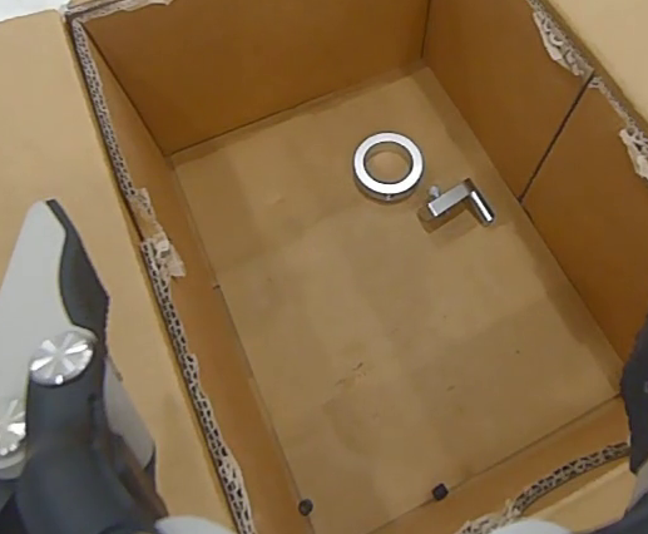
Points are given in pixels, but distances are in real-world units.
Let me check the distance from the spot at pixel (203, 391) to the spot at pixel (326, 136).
About 24.8 centimeters.
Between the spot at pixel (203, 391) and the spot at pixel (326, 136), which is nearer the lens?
That's the spot at pixel (203, 391).
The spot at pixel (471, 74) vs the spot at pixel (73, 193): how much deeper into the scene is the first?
12.2 centimeters, approximately.
